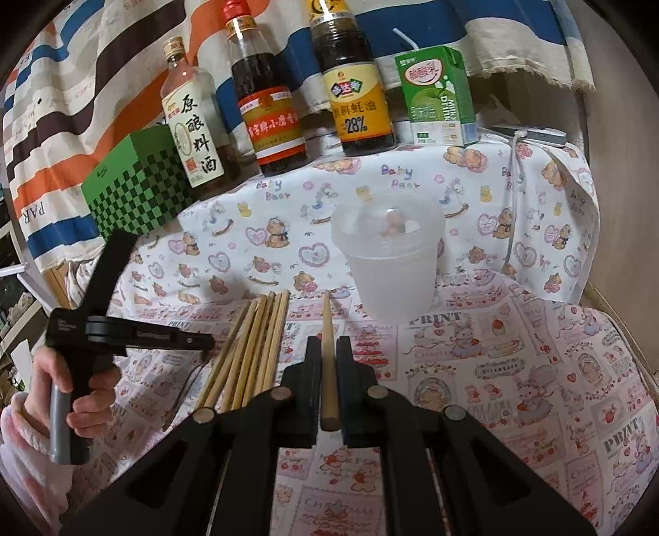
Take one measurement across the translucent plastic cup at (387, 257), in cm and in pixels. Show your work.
True size ≈ 12.5 cm
Edges: (387, 194), (387, 322)
Size in pixels = 322 − 194 = 128 px
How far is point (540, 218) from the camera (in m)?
0.197
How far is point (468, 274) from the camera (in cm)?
26.4
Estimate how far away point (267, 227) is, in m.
0.274
